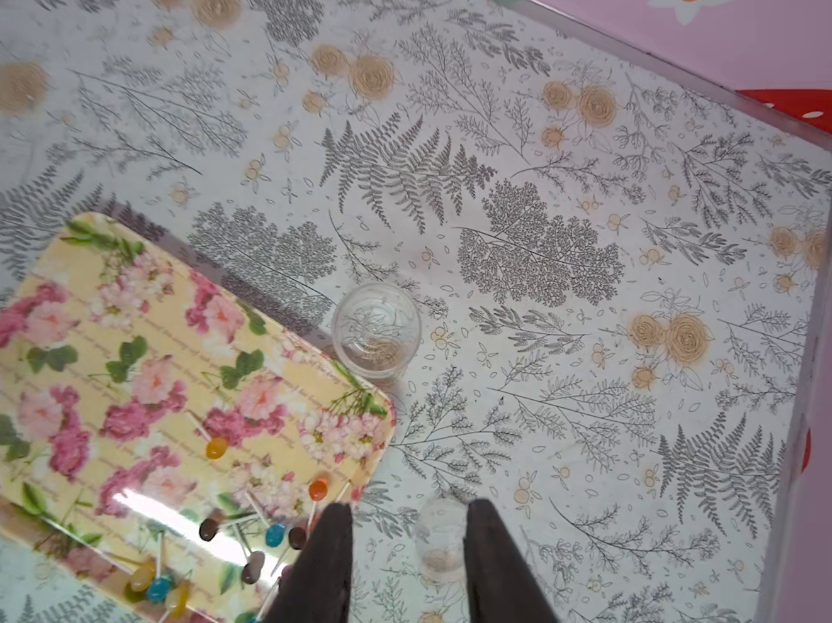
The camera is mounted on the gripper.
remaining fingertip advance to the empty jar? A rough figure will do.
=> roughly 25 cm
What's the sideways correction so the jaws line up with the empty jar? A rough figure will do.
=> 3 cm to the left
